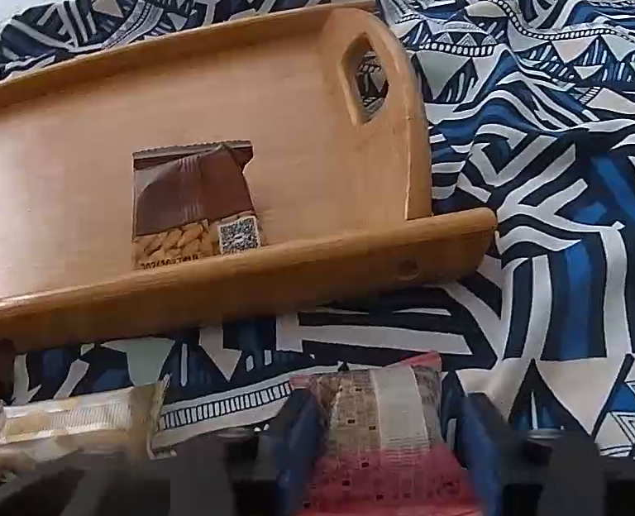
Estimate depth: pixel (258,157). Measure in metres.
Depth: 0.29 m.
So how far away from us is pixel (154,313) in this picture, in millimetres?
About 209 mm.
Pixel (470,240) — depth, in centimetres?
Around 20 cm.
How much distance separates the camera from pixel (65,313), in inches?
I'd say 8 in.
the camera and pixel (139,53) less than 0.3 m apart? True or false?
False.
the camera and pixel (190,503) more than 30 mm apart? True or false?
True.
